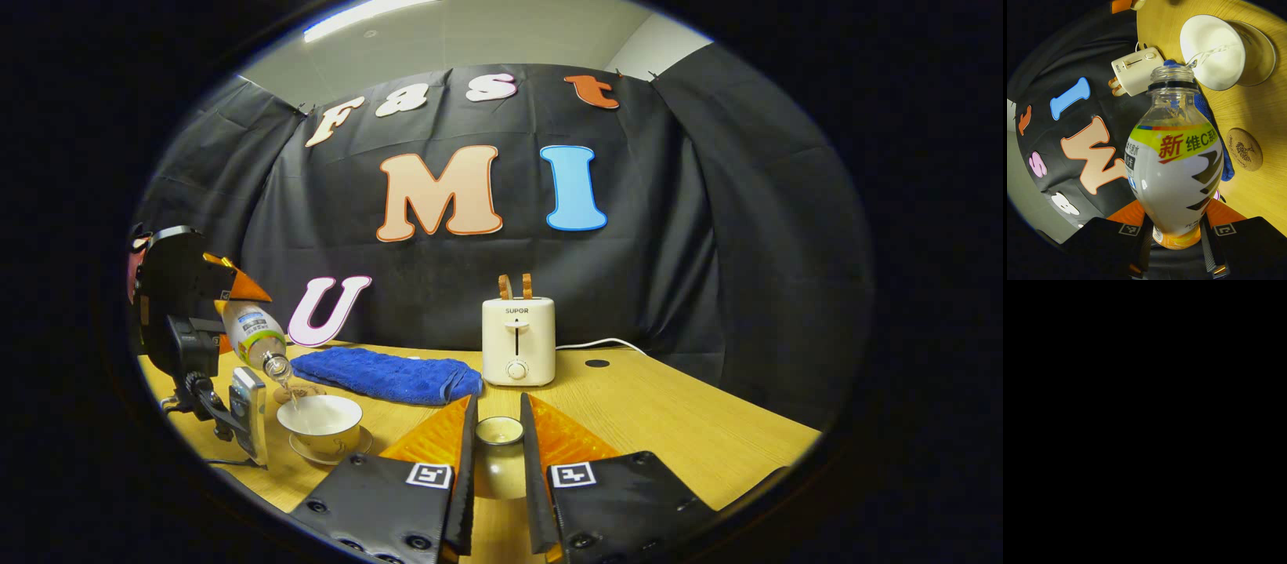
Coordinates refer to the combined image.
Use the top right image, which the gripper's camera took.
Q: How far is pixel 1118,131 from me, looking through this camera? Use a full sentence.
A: Looking through the camera, pixel 1118,131 is about 0.548 metres away.
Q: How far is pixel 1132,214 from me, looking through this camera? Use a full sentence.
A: Looking through the camera, pixel 1132,214 is about 0.090 metres away.
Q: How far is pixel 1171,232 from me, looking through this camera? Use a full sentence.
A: Looking through the camera, pixel 1171,232 is about 0.081 metres away.
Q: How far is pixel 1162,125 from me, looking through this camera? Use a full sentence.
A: Looking through the camera, pixel 1162,125 is about 0.069 metres away.
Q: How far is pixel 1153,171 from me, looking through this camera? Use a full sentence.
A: Looking through the camera, pixel 1153,171 is about 0.063 metres away.
